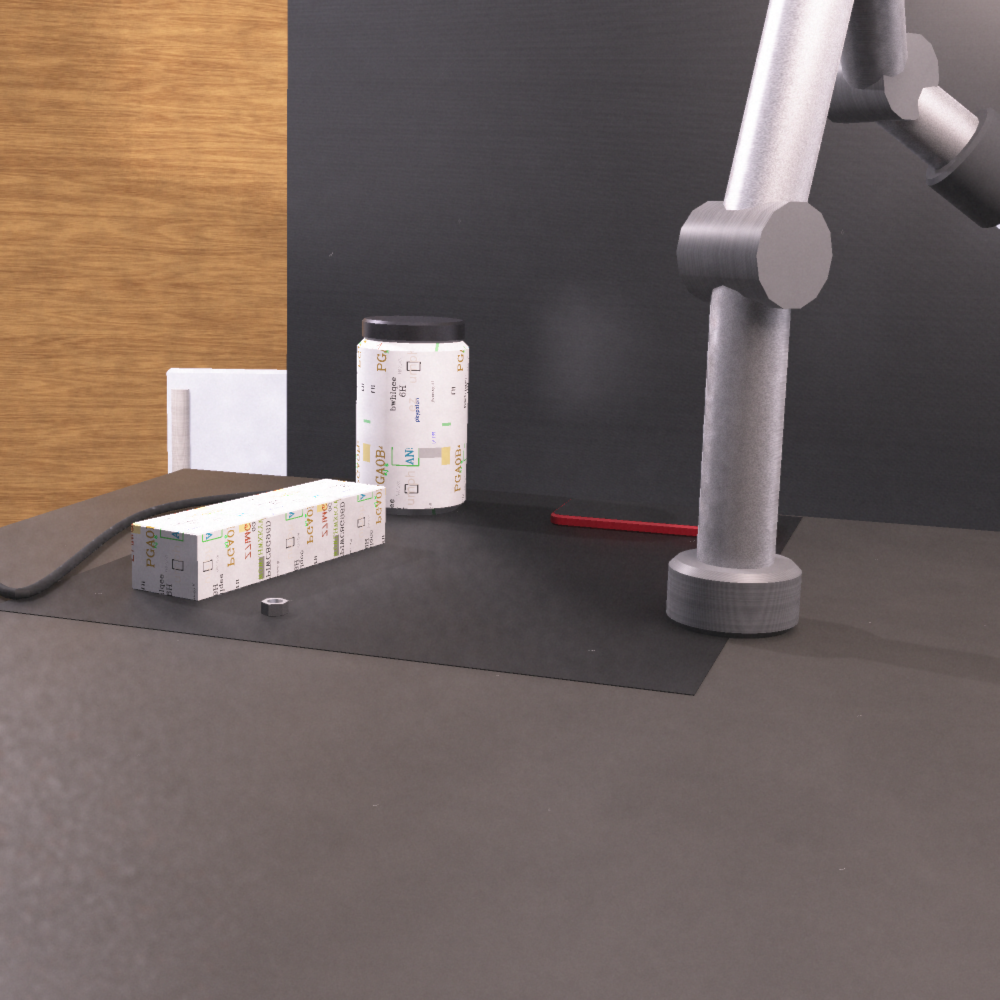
Give the depth of the phone at (628, 517) relative to the camera. In centimeters, please. A rough figure will do. Answer in JSON.
Answer:
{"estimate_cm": 105}
As seen in the photo, which lies farther from the camera: the jar at (413, 412) or the box at (255, 538)? Answer in JSON.
Answer:
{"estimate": "jar"}
What's the distance to the point at (756, 146) from the camera position in centimeters? A rough figure will do. Answer in JSON.
Answer:
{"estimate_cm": 75}
Less than 49 centimeters between the lens and the nut at (274, 607)? Answer in JSON.
Answer:
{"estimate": false}
